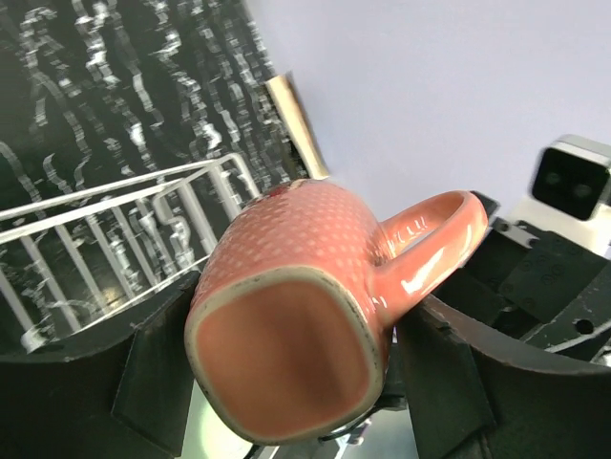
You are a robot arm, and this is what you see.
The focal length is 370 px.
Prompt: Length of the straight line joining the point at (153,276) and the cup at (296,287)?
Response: 35.1 cm.

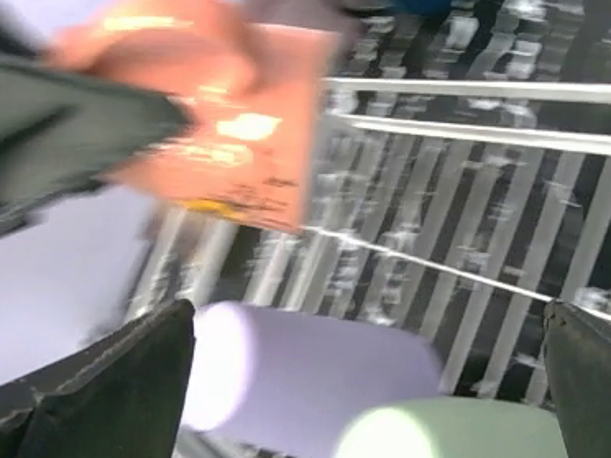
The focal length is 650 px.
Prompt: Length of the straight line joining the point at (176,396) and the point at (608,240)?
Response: 29.7 cm.

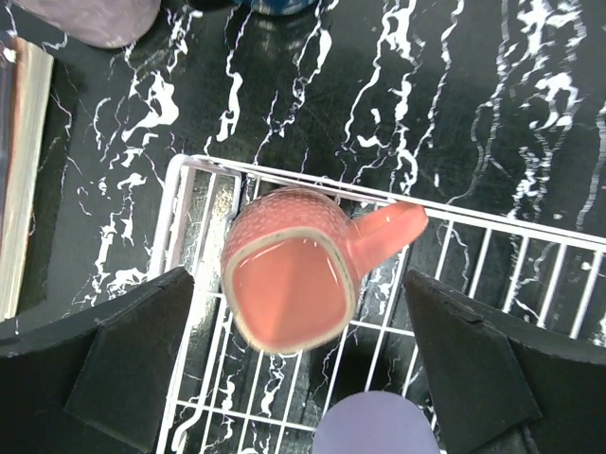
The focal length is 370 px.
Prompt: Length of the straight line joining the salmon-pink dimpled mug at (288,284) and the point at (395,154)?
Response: 17.9 cm.

